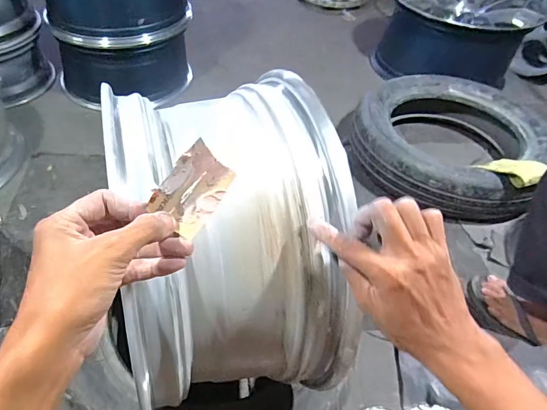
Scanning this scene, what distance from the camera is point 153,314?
0.369m

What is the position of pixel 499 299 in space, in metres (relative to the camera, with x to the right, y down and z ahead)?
(0.468, 0.204, 0.963)

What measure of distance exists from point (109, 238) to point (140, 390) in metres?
0.214

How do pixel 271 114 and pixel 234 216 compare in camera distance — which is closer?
pixel 234 216

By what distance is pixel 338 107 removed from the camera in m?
1.495

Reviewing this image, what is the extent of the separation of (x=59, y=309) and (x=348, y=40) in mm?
1825

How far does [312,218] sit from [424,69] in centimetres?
133.4

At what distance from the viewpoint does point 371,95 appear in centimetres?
126.5

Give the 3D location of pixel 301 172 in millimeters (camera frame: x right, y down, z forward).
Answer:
(26, -34, 432)

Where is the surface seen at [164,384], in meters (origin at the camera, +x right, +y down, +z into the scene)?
(-0.117, 0.192, 0.408)

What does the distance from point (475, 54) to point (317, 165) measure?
130.6 centimetres

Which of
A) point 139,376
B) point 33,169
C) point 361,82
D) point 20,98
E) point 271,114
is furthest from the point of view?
point 361,82

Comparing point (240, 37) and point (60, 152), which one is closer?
point (60, 152)

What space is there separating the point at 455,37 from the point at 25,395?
63.29 inches

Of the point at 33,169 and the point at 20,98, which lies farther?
the point at 20,98

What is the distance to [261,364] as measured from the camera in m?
0.480

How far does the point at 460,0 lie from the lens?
1618 millimetres

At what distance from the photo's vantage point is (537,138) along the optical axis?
1208 millimetres

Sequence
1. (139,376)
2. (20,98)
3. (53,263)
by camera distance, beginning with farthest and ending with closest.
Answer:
1. (20,98)
2. (139,376)
3. (53,263)

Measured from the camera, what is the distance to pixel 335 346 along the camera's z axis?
0.473 metres

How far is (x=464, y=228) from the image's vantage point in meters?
1.141

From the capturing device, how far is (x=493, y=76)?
1.566 metres

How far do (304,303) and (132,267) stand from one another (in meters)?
0.207
